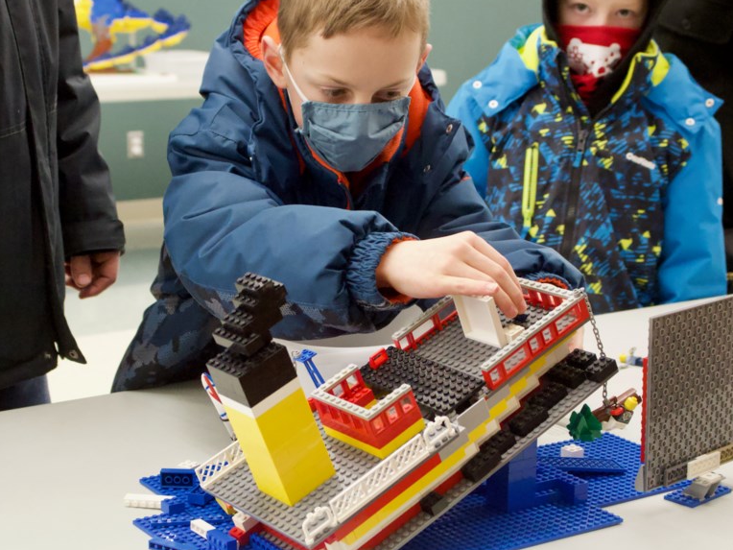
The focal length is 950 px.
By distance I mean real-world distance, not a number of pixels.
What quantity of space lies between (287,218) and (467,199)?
1.13 ft

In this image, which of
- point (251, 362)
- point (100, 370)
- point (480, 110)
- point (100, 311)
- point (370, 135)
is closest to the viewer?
point (251, 362)

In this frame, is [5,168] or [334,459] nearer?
[334,459]

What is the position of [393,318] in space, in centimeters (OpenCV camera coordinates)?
(3, 5, 113)

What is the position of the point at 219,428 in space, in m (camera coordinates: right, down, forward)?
(-0.18, 0.18, 1.12)

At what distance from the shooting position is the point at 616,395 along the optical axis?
1.12 m

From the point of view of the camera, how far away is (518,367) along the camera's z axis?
34.5 inches

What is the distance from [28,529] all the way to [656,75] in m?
1.40

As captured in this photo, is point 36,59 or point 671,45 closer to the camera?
point 36,59

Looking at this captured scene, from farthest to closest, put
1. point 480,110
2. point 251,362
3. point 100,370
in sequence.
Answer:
point 100,370 > point 480,110 > point 251,362

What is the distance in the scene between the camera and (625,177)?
178 centimetres

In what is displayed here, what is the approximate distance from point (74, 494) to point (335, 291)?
1.11ft

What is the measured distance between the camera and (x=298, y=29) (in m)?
1.10

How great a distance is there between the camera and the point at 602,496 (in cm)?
96

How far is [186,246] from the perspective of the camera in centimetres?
106

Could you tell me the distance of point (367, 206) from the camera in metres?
1.20

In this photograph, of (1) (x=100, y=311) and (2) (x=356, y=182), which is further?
(1) (x=100, y=311)

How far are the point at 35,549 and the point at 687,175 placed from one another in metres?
1.38

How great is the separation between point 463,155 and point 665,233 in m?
0.73

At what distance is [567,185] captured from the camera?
1.79m

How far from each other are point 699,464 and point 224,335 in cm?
50

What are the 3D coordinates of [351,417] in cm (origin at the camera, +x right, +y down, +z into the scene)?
(-1, 13, 84)

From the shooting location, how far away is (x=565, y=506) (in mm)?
937
